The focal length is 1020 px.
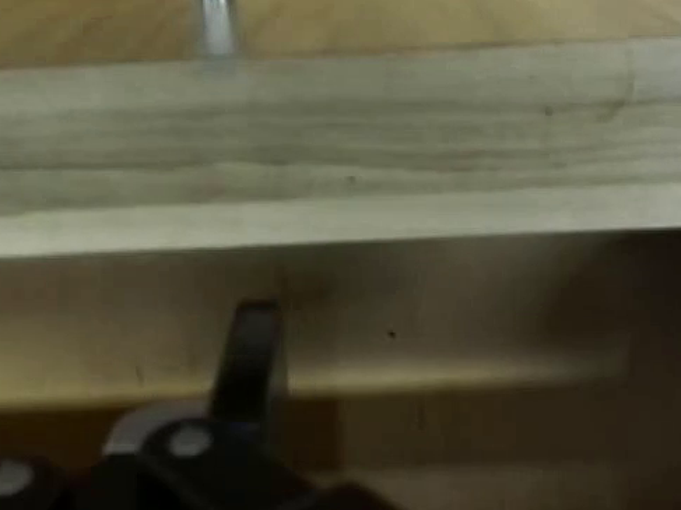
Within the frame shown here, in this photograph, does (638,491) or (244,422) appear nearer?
(244,422)

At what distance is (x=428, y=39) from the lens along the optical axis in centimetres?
13.7

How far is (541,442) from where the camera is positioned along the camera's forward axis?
0.275 metres

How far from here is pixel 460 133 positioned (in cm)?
13.6

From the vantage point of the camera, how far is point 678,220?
14.1 cm

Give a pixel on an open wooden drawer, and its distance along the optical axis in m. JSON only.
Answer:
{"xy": [361, 129], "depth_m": 0.136}

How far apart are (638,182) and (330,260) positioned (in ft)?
0.417

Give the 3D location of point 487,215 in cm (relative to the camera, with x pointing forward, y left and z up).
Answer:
(14.0, -2.0, 0.5)

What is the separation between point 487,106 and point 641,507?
0.184 metres

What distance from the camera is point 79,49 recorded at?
5.74 inches

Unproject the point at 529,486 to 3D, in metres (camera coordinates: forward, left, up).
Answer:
(0.280, -0.052, -0.063)

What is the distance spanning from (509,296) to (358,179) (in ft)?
0.425

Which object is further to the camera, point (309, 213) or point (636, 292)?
point (636, 292)

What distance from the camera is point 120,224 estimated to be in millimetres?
142

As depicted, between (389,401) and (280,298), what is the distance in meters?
0.041

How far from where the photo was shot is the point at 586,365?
10.50 inches

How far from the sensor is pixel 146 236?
5.61 inches

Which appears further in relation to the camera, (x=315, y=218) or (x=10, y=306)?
(x=10, y=306)
